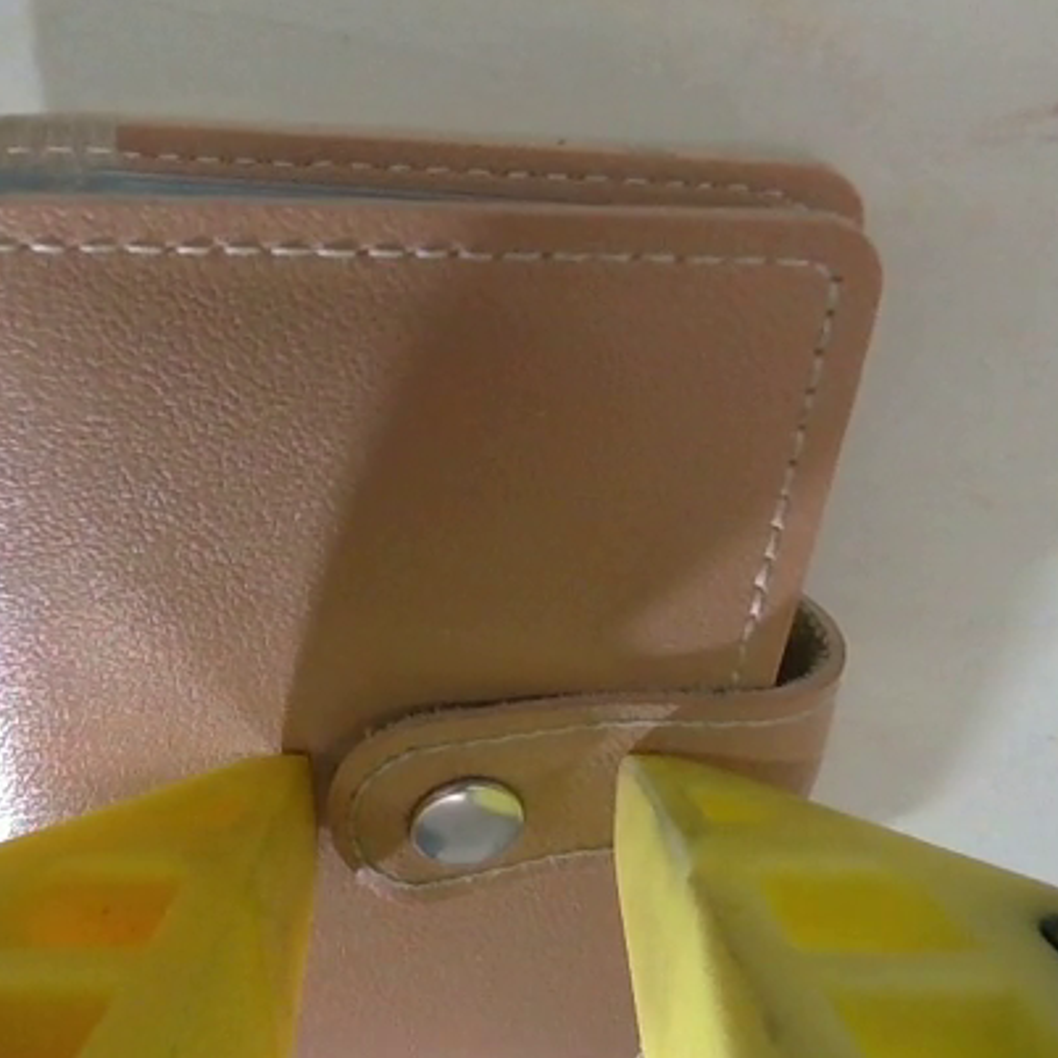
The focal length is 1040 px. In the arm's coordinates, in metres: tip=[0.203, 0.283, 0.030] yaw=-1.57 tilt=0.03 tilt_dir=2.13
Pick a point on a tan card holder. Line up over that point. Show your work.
Tan card holder: pixel (403, 461)
Going straight down, the gripper lands at: (470, 806)
Error right in the image ≈ -0.005 m
Error up in the image ≈ 0.038 m
Image right, in the arm's axes = (cos(yaw), sin(yaw)) = (cos(-1.57), sin(-1.57)) = (0.001, -1.000)
Image up, in the arm's axes = (-sin(yaw), cos(yaw)) = (1.000, 0.001)
Move = error right × image right + error up × image up = -0.005 × (0.001, -1.000) + 0.038 × (1.000, 0.001) = (0.038, 0.005) m
Goal = tip + move = (0.203, 0.283) + (0.038, 0.005) = (0.241, 0.288) m
Distance to move = √(0.038² + 0.005²) = 0.038 m
Already lined up (within 0.02 m)? 0.038 ≥ 0.02, so no
